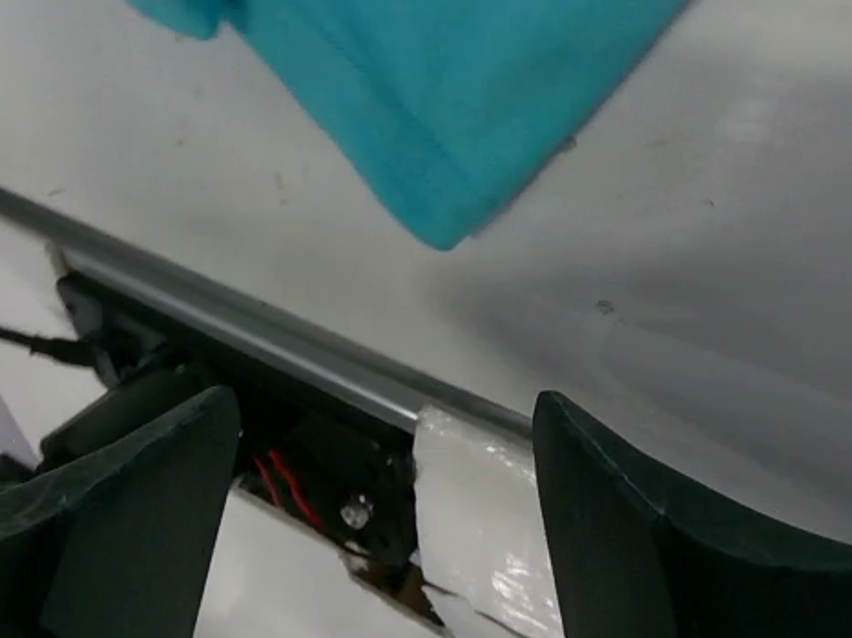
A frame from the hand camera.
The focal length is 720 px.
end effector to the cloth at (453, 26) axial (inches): 2.2
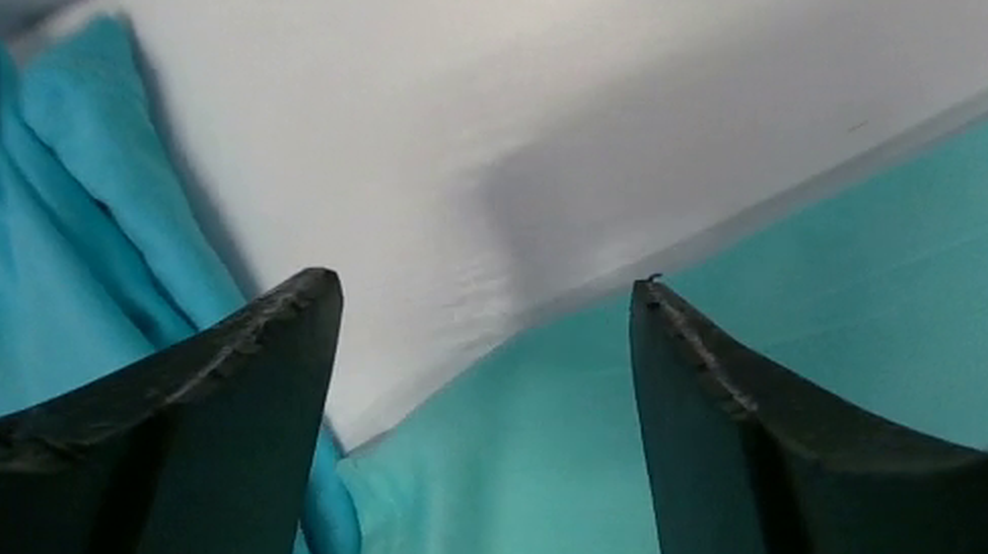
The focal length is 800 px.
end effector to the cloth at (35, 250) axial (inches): 1.5
